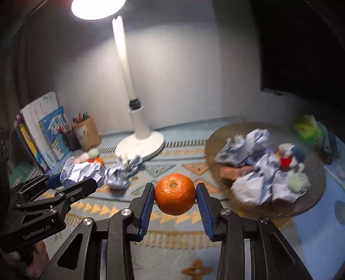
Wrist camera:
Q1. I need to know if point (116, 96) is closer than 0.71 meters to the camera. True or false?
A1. True.

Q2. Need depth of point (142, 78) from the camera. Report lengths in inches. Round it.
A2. 15 inches.

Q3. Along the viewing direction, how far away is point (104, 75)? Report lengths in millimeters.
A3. 371 millimeters.

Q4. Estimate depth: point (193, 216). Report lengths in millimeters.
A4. 210 millimeters.

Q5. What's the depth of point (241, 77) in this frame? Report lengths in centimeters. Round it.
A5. 34 centimeters.

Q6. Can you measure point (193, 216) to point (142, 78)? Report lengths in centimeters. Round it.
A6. 41 centimeters.

